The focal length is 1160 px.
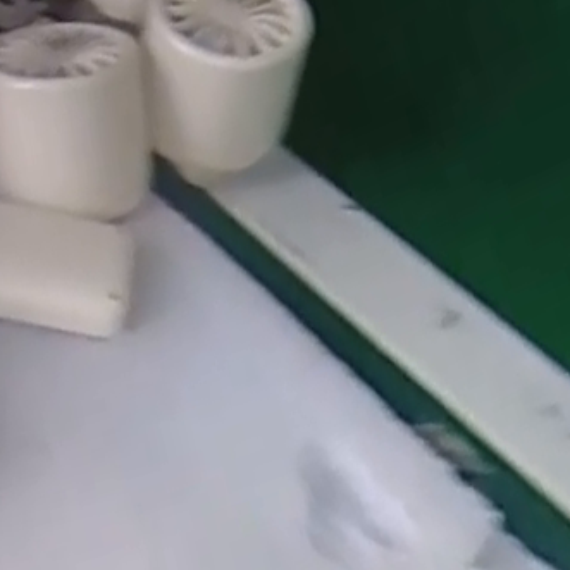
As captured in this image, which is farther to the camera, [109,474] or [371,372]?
[371,372]

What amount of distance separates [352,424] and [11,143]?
0.136 meters

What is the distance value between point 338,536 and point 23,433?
9.0 centimetres

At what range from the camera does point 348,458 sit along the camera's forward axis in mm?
337

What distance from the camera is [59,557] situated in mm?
306

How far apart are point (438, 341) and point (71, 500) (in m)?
0.136

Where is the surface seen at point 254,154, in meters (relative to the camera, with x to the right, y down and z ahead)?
(-0.011, -0.047, 0.418)

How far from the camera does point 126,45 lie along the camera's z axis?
371 mm

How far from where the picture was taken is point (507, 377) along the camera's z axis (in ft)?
1.235

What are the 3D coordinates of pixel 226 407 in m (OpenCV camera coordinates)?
(-0.017, 0.035, 0.338)

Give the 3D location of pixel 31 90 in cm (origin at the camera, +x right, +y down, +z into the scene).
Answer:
(-7.8, -6.0, 35.0)

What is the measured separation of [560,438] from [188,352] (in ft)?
0.376

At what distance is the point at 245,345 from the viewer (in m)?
0.355

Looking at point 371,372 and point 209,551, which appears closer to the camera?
point 209,551

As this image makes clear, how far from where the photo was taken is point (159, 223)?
15.24 inches

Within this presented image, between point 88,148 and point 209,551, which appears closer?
point 209,551

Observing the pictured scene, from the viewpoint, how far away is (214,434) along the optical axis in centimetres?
33.2

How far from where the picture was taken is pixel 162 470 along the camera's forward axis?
324 mm

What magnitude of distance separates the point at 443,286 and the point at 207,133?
9.5 centimetres

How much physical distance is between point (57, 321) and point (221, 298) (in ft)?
0.172

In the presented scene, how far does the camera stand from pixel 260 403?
1.120 feet
